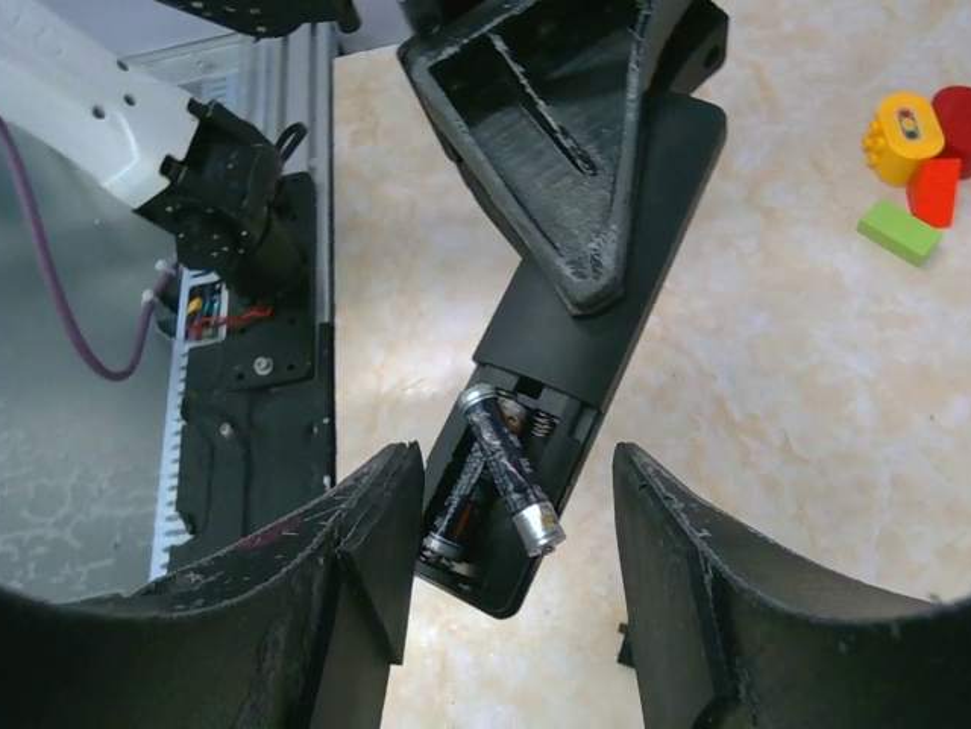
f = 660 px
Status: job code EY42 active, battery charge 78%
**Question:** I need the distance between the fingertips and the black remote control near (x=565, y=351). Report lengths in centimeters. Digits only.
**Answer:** 3.3

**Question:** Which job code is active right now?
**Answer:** The active job code is EY42.

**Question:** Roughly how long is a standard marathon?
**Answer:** About 42.2 kilometres

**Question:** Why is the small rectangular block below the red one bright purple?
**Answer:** It's not purple; it's green.

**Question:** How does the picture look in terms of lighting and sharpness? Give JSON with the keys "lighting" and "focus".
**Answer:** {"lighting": "fairly bright and even", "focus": "slightly soft, but objects are clear"}

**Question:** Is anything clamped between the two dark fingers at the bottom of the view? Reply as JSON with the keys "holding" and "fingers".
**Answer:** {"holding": null, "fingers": "open"}

